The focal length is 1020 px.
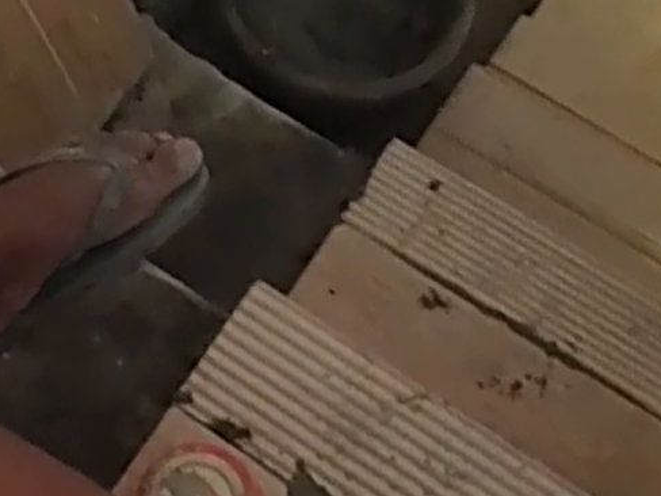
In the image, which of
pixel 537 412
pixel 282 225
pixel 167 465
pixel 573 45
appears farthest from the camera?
pixel 573 45

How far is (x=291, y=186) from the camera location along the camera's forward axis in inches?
40.25

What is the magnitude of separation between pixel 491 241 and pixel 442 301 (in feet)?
0.238

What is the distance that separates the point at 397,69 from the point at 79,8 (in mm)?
391

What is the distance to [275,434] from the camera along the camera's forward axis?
66.7 centimetres

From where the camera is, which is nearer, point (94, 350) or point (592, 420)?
point (94, 350)

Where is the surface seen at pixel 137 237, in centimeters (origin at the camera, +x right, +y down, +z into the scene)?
(-14.0, -0.7, 73.3)

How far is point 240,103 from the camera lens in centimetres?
104.8

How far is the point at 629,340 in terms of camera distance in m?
0.952

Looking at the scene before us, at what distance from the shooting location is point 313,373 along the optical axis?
26.69 inches

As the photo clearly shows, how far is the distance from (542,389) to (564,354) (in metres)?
0.039

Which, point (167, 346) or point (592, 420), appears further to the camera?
point (592, 420)

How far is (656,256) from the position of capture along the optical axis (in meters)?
1.208

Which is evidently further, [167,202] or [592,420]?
[592,420]

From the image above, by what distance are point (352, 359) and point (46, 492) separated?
35.5cm

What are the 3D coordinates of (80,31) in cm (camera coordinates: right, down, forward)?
(-21.9, -18.9, 87.8)

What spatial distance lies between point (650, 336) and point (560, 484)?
0.339 meters

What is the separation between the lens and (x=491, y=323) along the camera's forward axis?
936 mm

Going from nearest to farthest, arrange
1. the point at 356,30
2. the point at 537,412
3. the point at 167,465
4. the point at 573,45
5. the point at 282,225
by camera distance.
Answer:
the point at 167,465
the point at 537,412
the point at 282,225
the point at 356,30
the point at 573,45

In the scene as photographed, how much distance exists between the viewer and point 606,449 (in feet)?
2.959

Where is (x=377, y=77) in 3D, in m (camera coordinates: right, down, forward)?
(0.051, -0.186, 1.114)

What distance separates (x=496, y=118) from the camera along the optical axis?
1.226 m

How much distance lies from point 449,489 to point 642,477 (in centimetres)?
30.4
